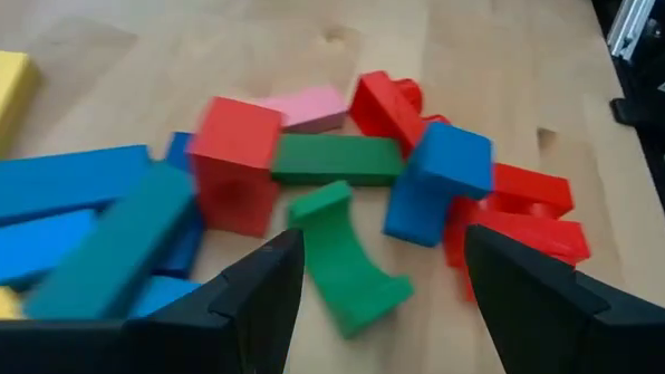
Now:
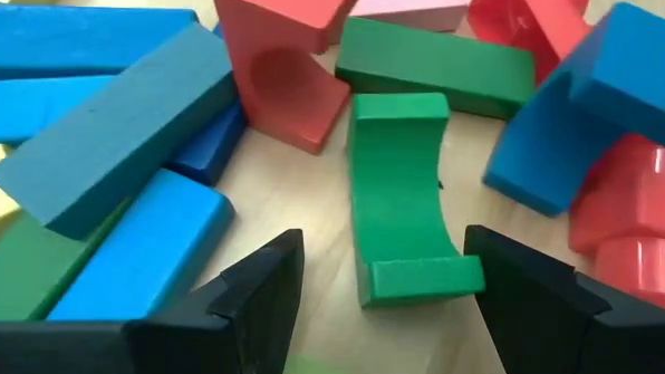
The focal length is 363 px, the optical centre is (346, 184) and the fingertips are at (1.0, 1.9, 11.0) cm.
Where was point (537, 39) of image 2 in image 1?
[398, 132]
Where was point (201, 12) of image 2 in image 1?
[148, 142]
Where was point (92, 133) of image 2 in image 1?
[98, 260]
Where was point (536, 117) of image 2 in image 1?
[406, 186]
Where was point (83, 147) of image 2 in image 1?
[93, 272]
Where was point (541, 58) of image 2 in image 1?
[403, 144]
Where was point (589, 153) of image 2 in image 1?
[440, 205]
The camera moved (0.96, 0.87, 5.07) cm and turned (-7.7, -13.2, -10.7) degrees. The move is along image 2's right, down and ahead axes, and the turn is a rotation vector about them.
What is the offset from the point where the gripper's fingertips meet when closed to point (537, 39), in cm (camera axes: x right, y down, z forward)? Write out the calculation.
Same point in image 1: (398, 132)
Lens distortion: small
Corrected for the turn = (398, 132) rotated by (7.7, 13.2, 10.7) degrees = (505, 96)
Shift in y = 96 - 39 = 57 px
Pixels from centre = 96 - 184 = -88 px
Depth = (focal length * move down - pixels from centre * move ahead) / shift = (363 * 0.87 - (-88) * 5.07) / 57 = (315.81 - (-446.16)) / 57 = 761.97 / 57 = 13.4 cm
Right of the camera = (x - centre x) * depth / focal length = (537 - 346) * 13.4 / 363 = 7.1 cm
Down from the camera = (y - centre y) * depth / focal length = (39 - 184) * 13.4 / 363 = -5.4 cm
From the fingertips = (right, down, depth) - fingertips = (7.1, -5.4, 13.4) - (1.0, 1.9, 11.0) = (6.1, -7.3, 2.4) cm
Would the fingertips close on that exact spot? no
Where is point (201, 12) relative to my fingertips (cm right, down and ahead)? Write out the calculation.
Same point in image 1: (148, 142)
Lens distortion: small
Corrected for the turn = (148, 142) rotated by (7.7, 13.2, 10.7) degrees = (256, 71)
Shift in y = 71 - 12 = 59 px
Pixels from centre = 71 - 184 = -113 px
Depth = (focal length * move down - pixels from centre * move ahead) / shift = (363 * 0.87 - (-113) * 5.07) / 59 = (315.81 - (-572.91)) / 59 = 888.72 / 59 = 15.1 cm
Right of the camera = (x - centre x) * depth / focal length = (201 - 346) * 15.1 / 363 = -6.0 cm
Down from the camera = (y - centre y) * depth / focal length = (12 - 184) * 15.1 / 363 = -7.2 cm
From the fingertips = (right, down, depth) - fingertips = (-6.0, -7.2, 15.1) - (1.0, 1.9, 11.0) = (-7.0, -9.1, 4.1) cm
Would the fingertips close on that exact spot? no
